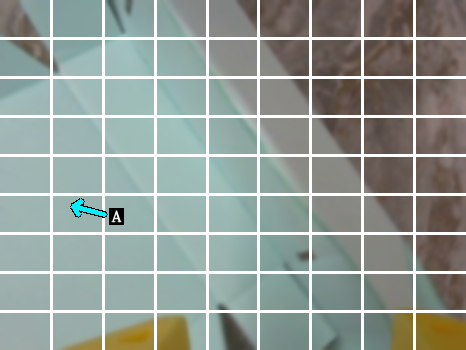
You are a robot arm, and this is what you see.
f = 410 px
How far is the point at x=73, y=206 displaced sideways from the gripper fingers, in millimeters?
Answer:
102 left
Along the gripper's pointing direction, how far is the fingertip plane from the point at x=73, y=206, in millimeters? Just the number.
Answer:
101
